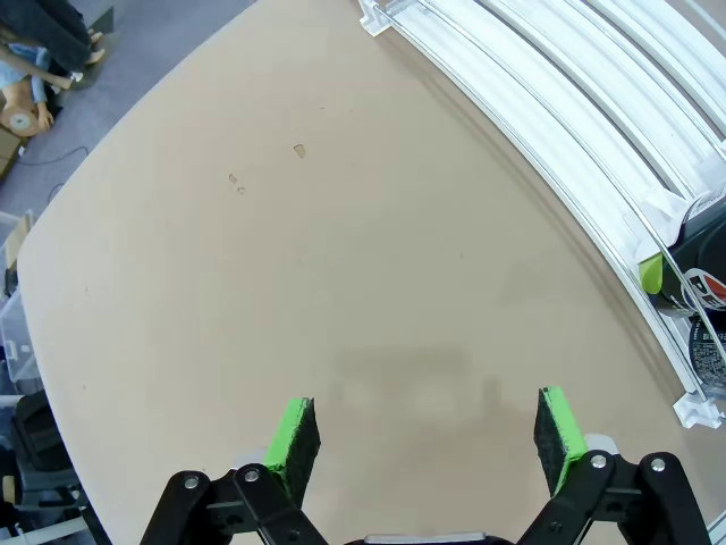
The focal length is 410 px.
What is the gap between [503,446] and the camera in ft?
0.737

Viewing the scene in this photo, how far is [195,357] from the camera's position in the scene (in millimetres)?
289

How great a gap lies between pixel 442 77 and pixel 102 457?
0.436m

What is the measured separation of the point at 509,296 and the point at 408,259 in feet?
0.220

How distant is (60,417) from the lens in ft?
1.077

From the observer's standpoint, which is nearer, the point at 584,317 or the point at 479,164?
the point at 584,317

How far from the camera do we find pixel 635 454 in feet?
0.657

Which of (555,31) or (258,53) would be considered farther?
(258,53)

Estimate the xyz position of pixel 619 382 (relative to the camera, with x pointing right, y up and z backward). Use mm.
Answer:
(158, -65, -211)

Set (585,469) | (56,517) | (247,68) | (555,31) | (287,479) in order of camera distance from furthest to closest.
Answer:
(56,517)
(247,68)
(555,31)
(287,479)
(585,469)

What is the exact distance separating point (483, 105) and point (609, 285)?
14.4 cm

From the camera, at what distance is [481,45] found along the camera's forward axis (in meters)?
0.256

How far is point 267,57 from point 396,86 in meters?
0.125

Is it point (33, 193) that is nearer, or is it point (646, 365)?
point (646, 365)

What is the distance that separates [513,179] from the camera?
246mm

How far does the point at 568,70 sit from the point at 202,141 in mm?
294

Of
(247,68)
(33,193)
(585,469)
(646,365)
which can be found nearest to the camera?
(585,469)

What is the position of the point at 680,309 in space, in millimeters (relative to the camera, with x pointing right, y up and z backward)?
(173, -18, -175)

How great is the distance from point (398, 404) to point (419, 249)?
98mm

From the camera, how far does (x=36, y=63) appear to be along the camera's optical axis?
1.647 metres

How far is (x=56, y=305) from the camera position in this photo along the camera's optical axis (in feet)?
1.140

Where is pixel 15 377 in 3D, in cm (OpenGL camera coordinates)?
(-166.7, -48.7, -142.5)

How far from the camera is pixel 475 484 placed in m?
0.225
